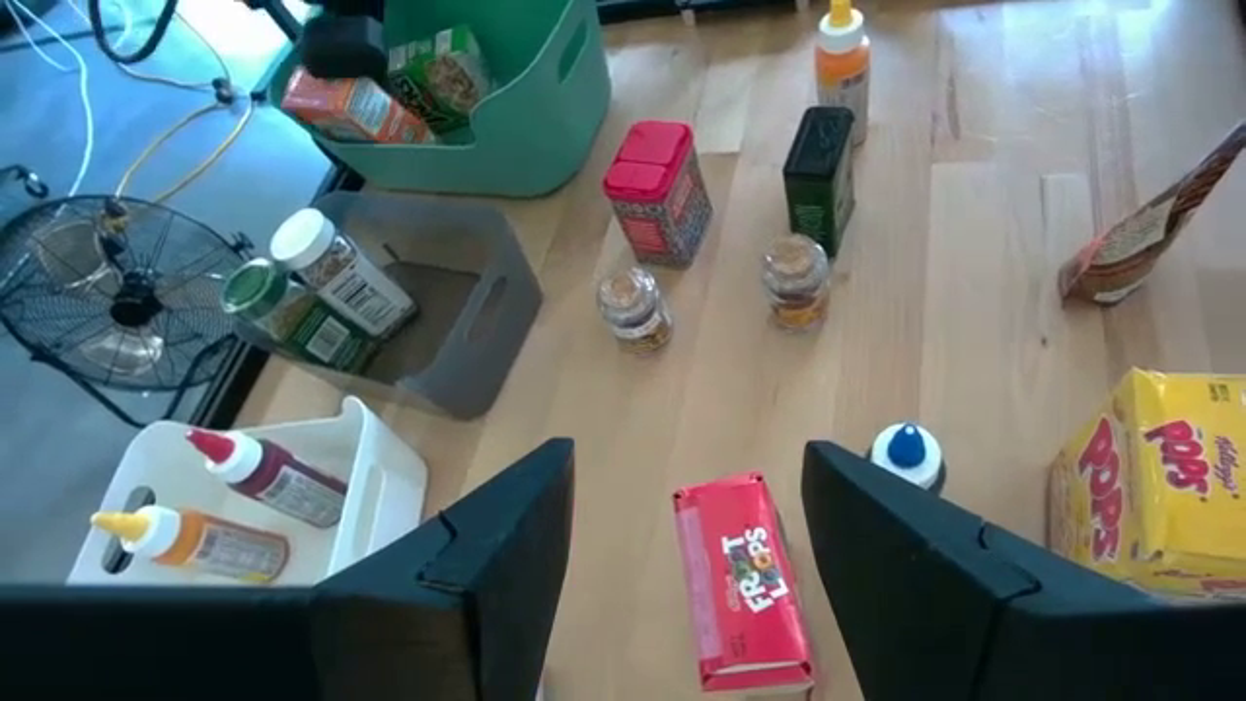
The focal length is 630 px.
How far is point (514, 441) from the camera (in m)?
0.437
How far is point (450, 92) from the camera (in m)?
0.564
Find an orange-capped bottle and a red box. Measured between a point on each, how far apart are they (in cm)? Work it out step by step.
Orange-capped bottle: pixel (842, 57), depth ≈ 40.9 cm
Red box: pixel (736, 567), depth ≈ 23.0 cm
Difference in the image plane ≈ 29.0 cm
Depth difference = 40.9 - 23.0 = 17.9 cm
Distance = √(difference in the image plane² + depth difference²) = √(29.0² + 17.9²) = 34.1 cm
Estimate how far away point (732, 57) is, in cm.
56.2
